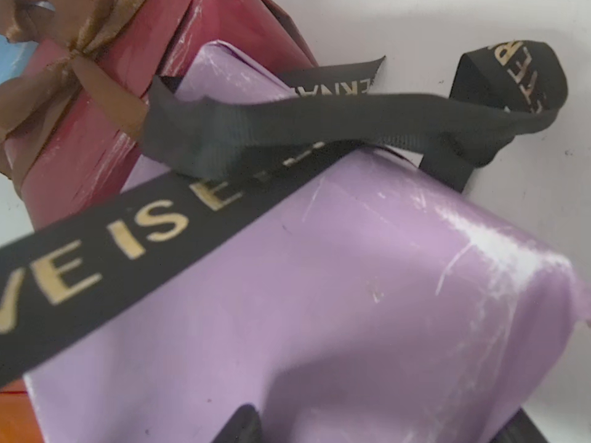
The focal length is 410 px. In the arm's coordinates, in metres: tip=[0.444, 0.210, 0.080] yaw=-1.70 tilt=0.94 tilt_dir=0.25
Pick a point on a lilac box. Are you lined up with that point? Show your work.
Lilac box: at (305, 315)
Where the gripper would land if lowered straight down: (363, 423)
Gap right in the image ≈ -0.006 m
Gap up in the image ≈ 0.020 m
Image right, in the arm's axes = (cos(yaw), sin(yaw)) = (cos(-1.70), sin(-1.70)) = (-0.129, -0.992)
Image up, in the arm's axes = (-sin(yaw), cos(yaw)) = (0.992, -0.129)
Move = gap right × image right + gap up × image up = -0.006 × (-0.129, -0.992) + 0.020 × (0.992, -0.129) = (0.021, 0.003) m
Target = tip + move = (0.444, 0.210) + (0.021, 0.003) = (0.465, 0.213) m
Distance to move = √(0.021² + 0.003²) = 0.021 m
Lined up (within 0.02 m)? 0.021 ≥ 0.02, so no
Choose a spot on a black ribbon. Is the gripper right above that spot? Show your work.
Black ribbon: at (88, 264)
Where the gripper would land if lowered straight down: (363, 423)
Gap right in the image ≈ -0.031 m
Gap up in the image ≈ 0.026 m
Image right, in the arm's axes = (cos(yaw), sin(yaw)) = (cos(-1.70), sin(-1.70)) = (-0.129, -0.992)
Image up, in the arm's axes = (-sin(yaw), cos(yaw)) = (0.992, -0.129)
Move = gap right × image right + gap up × image up = -0.031 × (-0.129, -0.992) + 0.026 × (0.992, -0.129) = (0.030, 0.027) m
Target = tip + move = (0.444, 0.210) + (0.030, 0.027) = (0.474, 0.237) m
Distance to move = √(0.030² + 0.027²) = 0.040 m
Lined up (within 0.02 m)? 0.040 ≥ 0.02, so no
